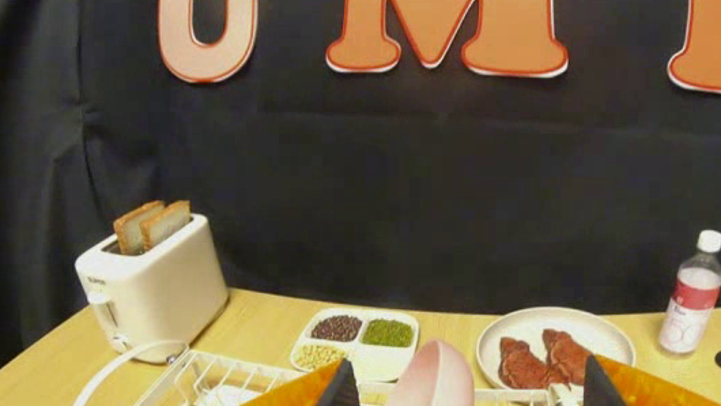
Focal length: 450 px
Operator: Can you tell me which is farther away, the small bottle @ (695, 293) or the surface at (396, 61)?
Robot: The surface at (396, 61).
